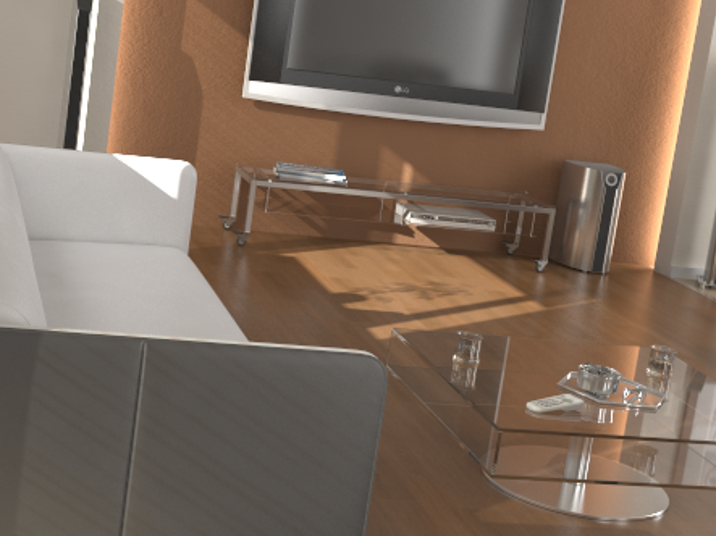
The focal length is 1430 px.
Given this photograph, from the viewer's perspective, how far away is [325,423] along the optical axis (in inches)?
105

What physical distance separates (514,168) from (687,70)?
1.07 metres

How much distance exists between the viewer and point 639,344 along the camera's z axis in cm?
602

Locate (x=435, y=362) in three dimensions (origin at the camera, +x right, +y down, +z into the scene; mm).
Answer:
(215, 264, 4080)

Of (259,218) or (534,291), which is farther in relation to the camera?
(259,218)

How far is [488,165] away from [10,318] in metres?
5.21

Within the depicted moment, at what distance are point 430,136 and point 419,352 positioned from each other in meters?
3.38

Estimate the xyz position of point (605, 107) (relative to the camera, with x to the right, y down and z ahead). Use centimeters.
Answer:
(129, -85, 763)

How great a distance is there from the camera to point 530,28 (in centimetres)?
731

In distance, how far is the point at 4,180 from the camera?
3.77 meters

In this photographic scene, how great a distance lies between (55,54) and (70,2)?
250 mm

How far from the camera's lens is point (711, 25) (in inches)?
292

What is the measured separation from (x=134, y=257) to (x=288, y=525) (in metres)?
1.94

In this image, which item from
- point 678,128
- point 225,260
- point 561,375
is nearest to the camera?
point 561,375

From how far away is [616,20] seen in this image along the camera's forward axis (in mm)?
7528

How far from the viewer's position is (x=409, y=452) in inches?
166

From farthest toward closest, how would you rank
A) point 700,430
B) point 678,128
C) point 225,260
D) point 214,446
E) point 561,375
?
point 678,128 → point 225,260 → point 561,375 → point 700,430 → point 214,446

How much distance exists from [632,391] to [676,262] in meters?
3.76

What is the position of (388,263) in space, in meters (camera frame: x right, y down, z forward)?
(0.14, -0.02, 6.92)

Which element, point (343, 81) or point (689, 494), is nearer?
point (689, 494)

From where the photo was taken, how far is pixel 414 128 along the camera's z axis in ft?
24.2

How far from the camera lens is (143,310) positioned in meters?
3.84

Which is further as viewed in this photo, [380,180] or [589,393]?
[380,180]
